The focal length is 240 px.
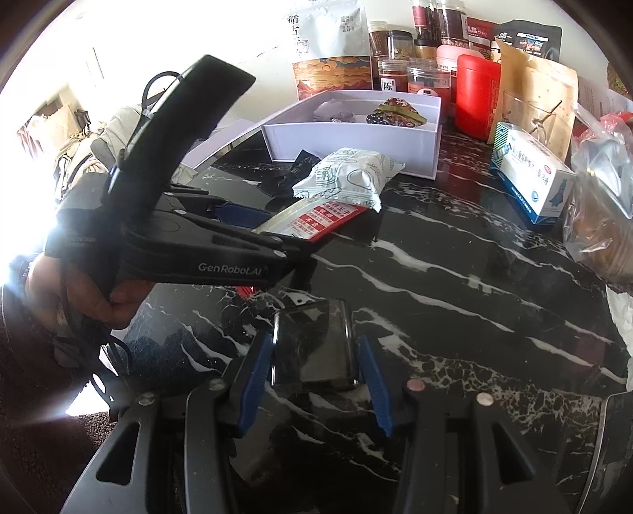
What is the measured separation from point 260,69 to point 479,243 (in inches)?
33.92

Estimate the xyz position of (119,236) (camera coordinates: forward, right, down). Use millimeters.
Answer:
(79, -84, -16)

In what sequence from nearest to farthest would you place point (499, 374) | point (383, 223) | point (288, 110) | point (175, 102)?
point (175, 102)
point (499, 374)
point (383, 223)
point (288, 110)

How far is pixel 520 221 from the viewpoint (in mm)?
185

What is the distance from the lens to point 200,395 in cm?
6.7

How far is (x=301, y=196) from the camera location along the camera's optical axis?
220 millimetres

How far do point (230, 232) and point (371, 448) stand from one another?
14.3 centimetres

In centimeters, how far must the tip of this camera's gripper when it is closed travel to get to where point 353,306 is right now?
4.8

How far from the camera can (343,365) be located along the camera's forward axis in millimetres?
95

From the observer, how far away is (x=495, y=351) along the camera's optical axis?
124 millimetres

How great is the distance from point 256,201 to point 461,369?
0.261 m

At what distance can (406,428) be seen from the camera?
0.061 m

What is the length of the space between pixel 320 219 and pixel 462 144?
0.295m

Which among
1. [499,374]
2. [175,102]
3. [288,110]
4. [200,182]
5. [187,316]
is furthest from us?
[200,182]

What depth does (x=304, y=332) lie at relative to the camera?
106 mm

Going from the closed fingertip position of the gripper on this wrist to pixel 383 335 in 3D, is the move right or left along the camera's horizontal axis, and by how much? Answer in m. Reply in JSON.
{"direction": "right", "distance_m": 0.044}

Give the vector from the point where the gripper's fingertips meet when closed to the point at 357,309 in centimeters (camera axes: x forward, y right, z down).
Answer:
(3.6, 2.9, -1.1)

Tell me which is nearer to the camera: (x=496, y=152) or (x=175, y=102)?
(x=175, y=102)

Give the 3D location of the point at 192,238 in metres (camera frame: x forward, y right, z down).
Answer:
(0.099, -0.055, -0.016)

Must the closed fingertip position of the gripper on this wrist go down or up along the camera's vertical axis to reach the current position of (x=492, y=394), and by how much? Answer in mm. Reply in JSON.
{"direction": "down", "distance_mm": 40}

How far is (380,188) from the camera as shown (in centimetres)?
20.3

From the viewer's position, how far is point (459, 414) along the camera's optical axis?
61 mm

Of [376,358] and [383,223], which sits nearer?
[376,358]

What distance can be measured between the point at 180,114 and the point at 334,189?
14.9 cm

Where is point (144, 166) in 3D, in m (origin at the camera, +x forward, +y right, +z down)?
(0.076, -0.071, -0.045)

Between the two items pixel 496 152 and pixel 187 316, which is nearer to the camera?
pixel 187 316

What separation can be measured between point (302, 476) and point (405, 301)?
133 millimetres
